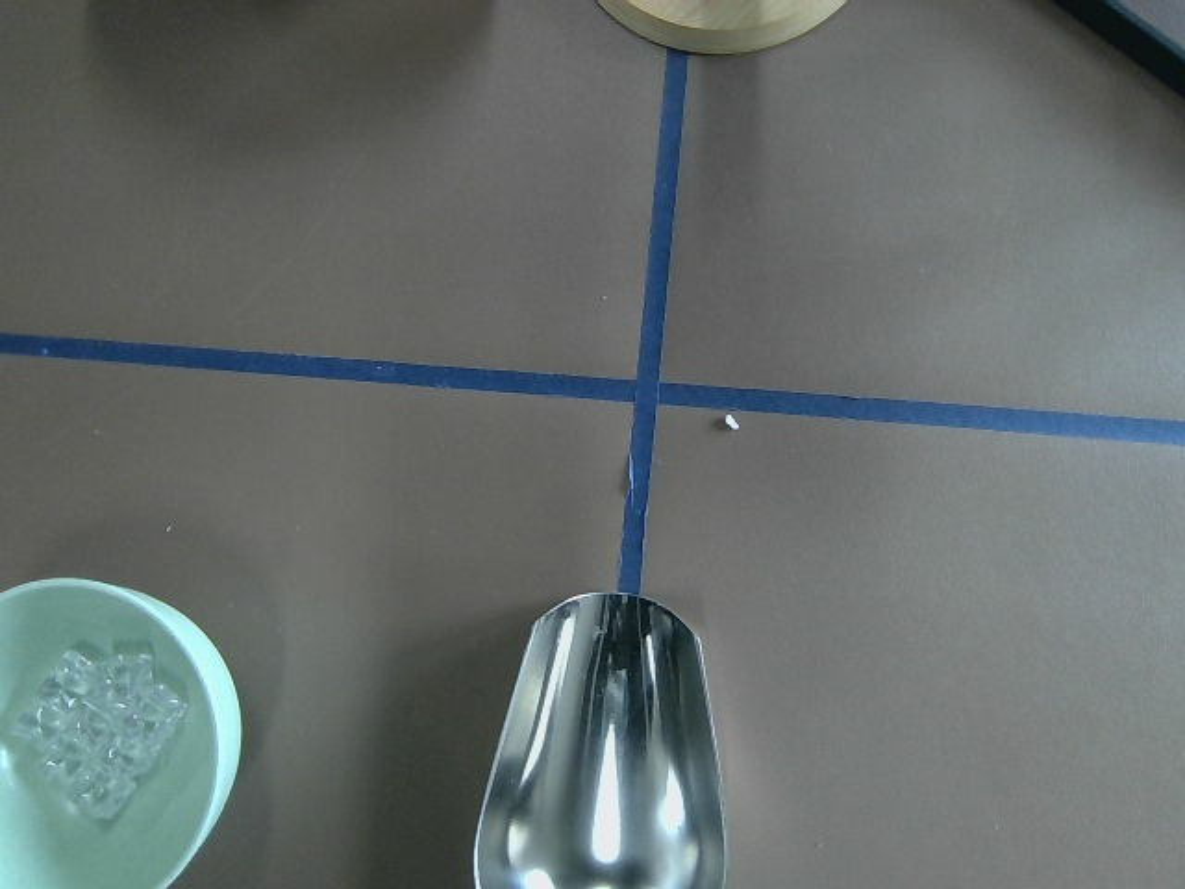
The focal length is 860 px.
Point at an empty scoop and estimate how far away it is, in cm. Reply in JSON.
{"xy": [604, 758], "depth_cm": 34.8}
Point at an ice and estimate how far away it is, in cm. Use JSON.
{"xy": [91, 721], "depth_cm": 38.2}
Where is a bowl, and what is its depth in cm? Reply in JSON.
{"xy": [186, 638], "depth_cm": 35.5}
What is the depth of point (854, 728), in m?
0.36
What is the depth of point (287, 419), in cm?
39.6
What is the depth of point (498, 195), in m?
0.40
